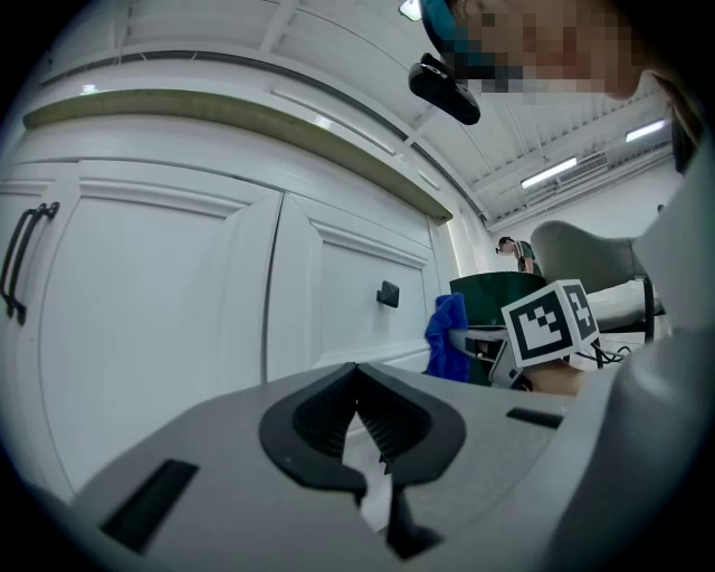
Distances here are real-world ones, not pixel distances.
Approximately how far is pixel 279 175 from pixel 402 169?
0.709 ft

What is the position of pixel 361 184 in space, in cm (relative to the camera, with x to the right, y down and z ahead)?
(0.9, -16.2, 24.9)

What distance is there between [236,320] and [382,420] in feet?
0.42

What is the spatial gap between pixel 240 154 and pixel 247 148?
16mm

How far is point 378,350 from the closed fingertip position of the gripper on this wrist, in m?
0.10

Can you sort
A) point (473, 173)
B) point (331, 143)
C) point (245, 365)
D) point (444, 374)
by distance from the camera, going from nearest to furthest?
1. point (245, 365)
2. point (331, 143)
3. point (444, 374)
4. point (473, 173)

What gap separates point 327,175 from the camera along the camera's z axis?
0.695 feet

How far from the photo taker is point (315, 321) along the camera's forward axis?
159mm

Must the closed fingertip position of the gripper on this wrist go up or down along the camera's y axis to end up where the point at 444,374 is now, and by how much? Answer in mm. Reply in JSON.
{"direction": "down", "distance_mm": 95}

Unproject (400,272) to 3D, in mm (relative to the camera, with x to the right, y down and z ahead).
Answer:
(70, -21, 257)

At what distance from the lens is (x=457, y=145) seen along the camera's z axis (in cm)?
187.8

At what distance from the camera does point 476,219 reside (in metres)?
3.09

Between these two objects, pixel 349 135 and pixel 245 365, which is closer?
pixel 245 365

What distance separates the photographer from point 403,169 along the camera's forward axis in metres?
0.27

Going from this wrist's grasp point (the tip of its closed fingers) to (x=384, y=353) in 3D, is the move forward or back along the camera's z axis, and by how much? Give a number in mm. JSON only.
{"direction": "forward", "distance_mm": 90}

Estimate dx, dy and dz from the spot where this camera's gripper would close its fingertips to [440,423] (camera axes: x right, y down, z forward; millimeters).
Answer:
(22, -4, -64)

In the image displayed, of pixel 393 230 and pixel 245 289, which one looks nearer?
pixel 245 289

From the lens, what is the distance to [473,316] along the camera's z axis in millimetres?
702

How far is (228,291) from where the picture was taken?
0.395 ft

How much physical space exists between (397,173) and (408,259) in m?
0.15

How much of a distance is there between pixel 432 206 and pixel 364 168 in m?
0.18

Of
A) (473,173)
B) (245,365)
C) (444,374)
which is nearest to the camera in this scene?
(245,365)

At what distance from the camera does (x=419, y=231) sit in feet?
1.04

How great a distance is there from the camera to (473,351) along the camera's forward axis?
19.3cm

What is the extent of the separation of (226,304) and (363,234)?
17.5cm

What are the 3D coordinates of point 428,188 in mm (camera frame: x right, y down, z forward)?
(154, -205, 311)

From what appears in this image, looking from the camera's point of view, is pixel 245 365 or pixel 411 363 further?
pixel 411 363
